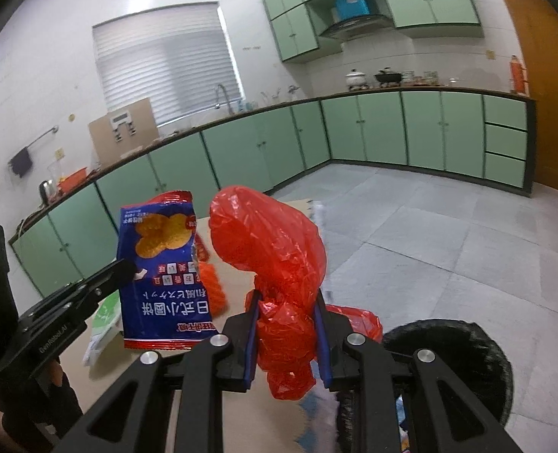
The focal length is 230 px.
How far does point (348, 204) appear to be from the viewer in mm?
1617

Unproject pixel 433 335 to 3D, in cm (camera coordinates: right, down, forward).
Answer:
(31.5, 22.1, 36.2)

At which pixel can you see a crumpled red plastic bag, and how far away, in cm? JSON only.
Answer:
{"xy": [274, 250], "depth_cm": 10.2}

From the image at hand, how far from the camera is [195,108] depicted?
203.6 cm

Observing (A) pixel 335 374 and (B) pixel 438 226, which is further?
(B) pixel 438 226

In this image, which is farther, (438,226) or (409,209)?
(409,209)

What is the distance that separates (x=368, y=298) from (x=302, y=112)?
6.472 ft

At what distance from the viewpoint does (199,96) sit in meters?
2.026

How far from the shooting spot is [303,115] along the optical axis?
7.201 ft

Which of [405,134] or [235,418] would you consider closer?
[235,418]

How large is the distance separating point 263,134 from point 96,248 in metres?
1.662

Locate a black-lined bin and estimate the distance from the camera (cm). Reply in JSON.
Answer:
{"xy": [472, 350], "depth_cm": 29.4}

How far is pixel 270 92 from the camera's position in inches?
97.65

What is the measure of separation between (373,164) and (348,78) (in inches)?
39.10

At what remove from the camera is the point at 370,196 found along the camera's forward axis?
1.642 meters

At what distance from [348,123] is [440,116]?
973 millimetres

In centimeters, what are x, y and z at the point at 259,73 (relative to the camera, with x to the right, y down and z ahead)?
(-24.6, -180.6, 233.8)

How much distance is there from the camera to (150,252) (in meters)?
0.162

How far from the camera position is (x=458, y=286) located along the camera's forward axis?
2.401 ft
